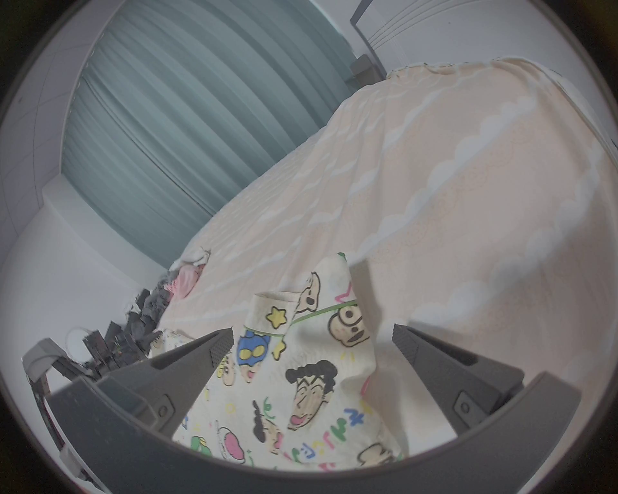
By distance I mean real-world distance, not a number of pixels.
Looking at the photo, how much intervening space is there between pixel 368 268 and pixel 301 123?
49.66 inches

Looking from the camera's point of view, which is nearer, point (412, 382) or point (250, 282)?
point (412, 382)

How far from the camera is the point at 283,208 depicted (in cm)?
36.3

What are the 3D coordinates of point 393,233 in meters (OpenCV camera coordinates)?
(0.070, -0.012, 0.128)

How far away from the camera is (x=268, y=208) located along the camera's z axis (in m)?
0.42

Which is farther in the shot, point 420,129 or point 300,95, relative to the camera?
point 300,95

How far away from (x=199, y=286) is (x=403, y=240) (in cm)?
54.6

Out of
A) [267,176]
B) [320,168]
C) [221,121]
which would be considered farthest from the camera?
[221,121]

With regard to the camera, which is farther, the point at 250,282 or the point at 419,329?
the point at 250,282

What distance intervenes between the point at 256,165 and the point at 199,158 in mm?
495

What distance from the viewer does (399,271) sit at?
115 millimetres

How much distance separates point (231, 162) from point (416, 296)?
1465 mm

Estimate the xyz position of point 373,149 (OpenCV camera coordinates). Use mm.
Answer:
(78, -118, 174)

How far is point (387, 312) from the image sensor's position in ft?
0.36

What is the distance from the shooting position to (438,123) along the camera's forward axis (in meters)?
0.10

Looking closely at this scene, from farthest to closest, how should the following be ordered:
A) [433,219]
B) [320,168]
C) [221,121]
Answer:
1. [221,121]
2. [320,168]
3. [433,219]

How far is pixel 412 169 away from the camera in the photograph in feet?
0.39

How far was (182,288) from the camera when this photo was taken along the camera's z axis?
1.546ft

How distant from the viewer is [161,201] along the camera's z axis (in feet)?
4.35

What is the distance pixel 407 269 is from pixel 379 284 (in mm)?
25

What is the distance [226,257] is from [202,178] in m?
1.24

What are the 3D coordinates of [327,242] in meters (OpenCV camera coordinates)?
(0.021, -0.005, 0.187)

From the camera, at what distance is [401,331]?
77mm
